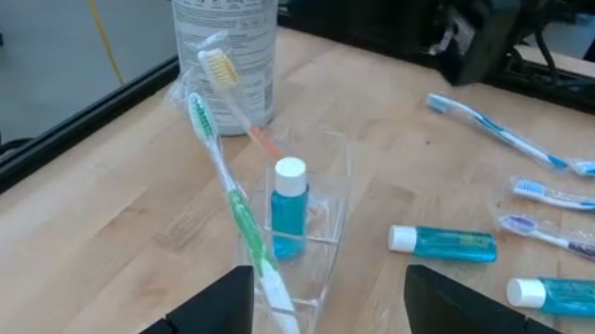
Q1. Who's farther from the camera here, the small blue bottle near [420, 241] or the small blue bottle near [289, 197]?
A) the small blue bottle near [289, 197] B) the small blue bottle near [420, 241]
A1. B

